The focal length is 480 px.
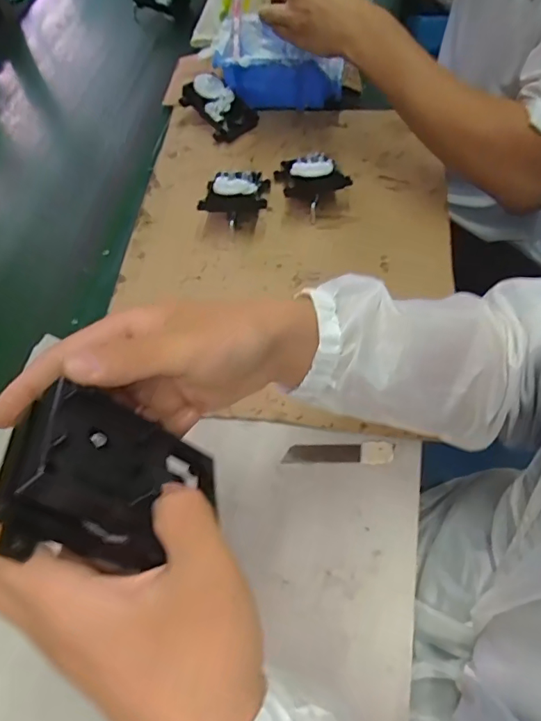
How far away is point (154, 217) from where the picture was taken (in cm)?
62.1

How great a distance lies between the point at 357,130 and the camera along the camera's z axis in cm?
69.3

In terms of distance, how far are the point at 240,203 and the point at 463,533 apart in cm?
42.7

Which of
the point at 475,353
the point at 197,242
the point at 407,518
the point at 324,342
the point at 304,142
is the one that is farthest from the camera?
the point at 304,142

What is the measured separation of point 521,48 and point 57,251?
63.8 cm

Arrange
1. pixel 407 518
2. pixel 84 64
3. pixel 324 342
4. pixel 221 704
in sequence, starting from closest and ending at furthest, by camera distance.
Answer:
pixel 221 704 < pixel 324 342 < pixel 407 518 < pixel 84 64

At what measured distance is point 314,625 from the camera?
36.3 centimetres

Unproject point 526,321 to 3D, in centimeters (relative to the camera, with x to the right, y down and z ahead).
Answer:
(18.7, -2.8, 35.2)

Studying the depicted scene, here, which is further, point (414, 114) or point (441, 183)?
point (441, 183)

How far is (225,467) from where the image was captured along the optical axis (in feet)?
1.434

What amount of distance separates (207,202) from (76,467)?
443 millimetres

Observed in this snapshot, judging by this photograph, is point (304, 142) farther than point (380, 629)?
Yes

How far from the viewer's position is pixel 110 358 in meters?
0.233

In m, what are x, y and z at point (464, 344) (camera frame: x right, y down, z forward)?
(0.135, -0.011, 0.335)

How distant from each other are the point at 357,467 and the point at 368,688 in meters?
0.165

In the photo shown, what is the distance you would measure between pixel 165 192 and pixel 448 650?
0.606m

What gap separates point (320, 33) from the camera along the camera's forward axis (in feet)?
1.848

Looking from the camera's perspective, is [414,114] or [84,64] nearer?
[414,114]

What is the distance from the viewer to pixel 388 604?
14.61 inches

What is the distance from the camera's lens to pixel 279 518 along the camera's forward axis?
41.4cm

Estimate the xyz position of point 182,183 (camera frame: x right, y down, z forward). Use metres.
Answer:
(-0.121, -0.243, 0.659)

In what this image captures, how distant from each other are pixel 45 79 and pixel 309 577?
1294 mm

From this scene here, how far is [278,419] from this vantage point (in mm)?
457
